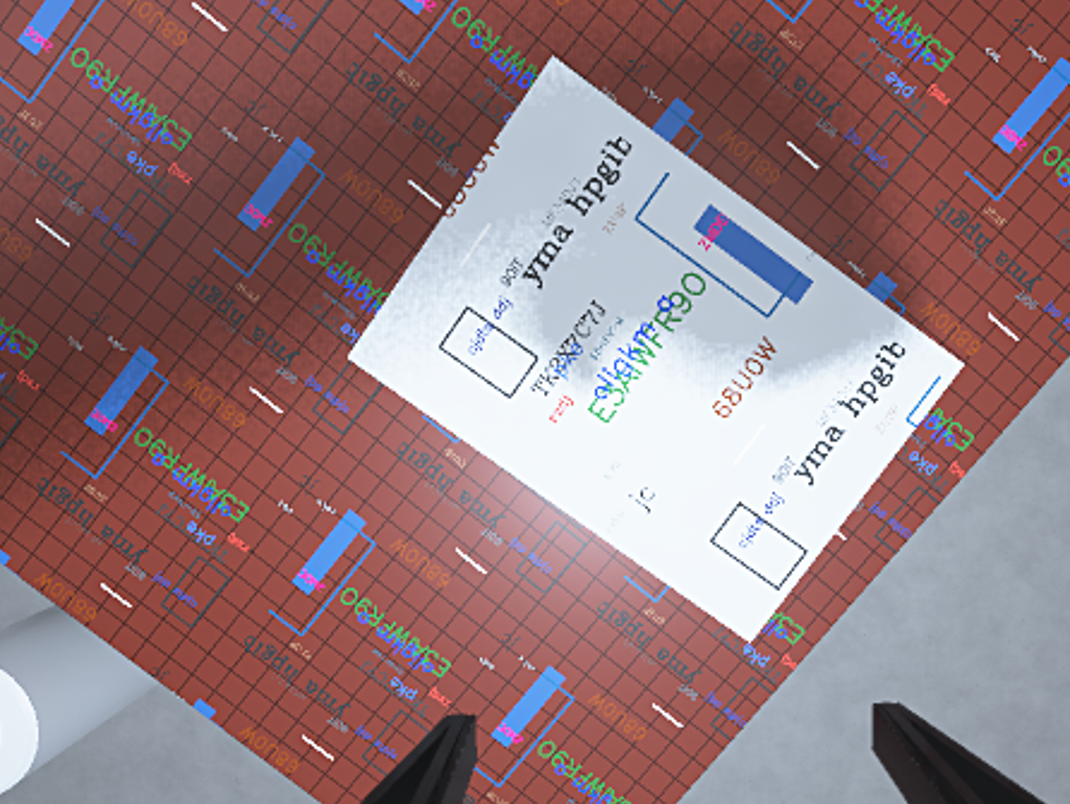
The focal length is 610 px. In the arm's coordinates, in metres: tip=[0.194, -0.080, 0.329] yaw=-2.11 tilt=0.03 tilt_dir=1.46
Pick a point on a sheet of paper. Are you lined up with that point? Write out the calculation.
Sheet of paper: pixel (653, 354)
Where the gripper would land: (643, 464)
Offset right in the image ~ 0.007 m
Offset up in the image ~ 0.067 m
Image right, in the arm's axes = (cos(yaw), sin(yaw)) = (cos(-2.11), sin(-2.11)) = (-0.513, -0.858)
Image up, in the arm's axes = (-sin(yaw), cos(yaw)) = (0.858, -0.513)
Move = offset right * image right + offset up * image up = 0.007 * (-0.513, -0.858) + 0.067 * (0.858, -0.513) = (0.054, -0.040) m
Target = tip + move = (0.194, -0.080) + (0.054, -0.040) = (0.248, -0.120) m
Distance to move = sqrt(0.054**2 + (-0.040)**2) = 0.067 m
Lined up (within 0.02 m)? 0.067 >= 0.02, so no
